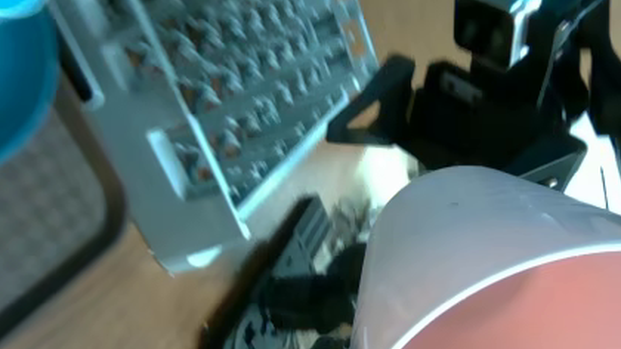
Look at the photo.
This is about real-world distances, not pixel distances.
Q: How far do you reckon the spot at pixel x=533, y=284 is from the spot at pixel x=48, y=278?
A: 33.3 cm
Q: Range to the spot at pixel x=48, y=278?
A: 35.1 cm
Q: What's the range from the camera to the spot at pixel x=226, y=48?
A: 57.3 cm
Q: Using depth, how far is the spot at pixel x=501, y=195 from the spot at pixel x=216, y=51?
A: 49.9 cm
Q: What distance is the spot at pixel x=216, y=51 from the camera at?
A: 55.6 cm
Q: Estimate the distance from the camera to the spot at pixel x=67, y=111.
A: 39.0 cm
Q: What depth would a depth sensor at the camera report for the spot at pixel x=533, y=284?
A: 14.0 cm
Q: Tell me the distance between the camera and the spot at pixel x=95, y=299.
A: 38.3 cm
